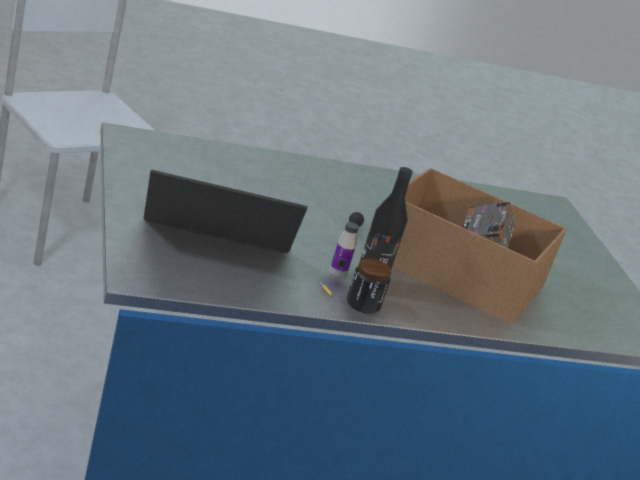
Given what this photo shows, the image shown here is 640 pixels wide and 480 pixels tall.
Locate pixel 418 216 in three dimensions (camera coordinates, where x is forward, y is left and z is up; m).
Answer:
(2.615, -0.232, 0.055)

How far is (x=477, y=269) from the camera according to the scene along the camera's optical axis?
2588 millimetres

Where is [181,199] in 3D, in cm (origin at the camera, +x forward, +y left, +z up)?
(246.5, 30.8, 9.0)

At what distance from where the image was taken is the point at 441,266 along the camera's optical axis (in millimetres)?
2628

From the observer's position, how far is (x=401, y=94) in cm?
635.1

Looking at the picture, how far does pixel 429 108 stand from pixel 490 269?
3.787 m

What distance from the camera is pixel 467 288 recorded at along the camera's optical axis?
2.615m

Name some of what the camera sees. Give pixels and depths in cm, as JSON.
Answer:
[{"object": "bottle", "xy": [389, 223], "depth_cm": 246.8}, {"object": "jar", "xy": [369, 285], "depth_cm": 242.4}]

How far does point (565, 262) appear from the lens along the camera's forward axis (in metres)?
2.968

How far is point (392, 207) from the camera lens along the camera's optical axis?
246.5 cm

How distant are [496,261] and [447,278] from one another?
134mm

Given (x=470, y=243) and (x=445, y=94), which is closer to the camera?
(x=470, y=243)

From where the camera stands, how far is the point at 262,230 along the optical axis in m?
2.535

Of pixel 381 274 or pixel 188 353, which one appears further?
pixel 381 274

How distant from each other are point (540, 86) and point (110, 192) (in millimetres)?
5019

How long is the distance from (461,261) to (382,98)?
12.155ft

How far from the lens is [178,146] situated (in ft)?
9.780

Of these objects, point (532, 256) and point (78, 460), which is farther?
point (78, 460)
